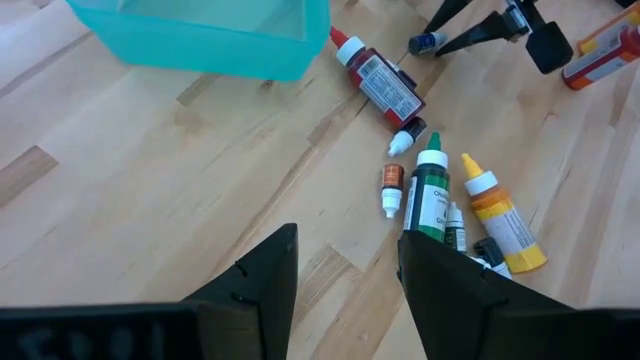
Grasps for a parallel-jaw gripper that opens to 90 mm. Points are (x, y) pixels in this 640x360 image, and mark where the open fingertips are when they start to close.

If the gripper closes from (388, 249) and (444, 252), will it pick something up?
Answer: No

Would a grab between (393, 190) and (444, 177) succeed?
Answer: Yes

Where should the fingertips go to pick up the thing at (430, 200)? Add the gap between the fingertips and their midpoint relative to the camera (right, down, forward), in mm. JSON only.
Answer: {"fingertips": [[412, 146], [434, 239]], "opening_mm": 90, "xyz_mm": [94, 8, 303]}

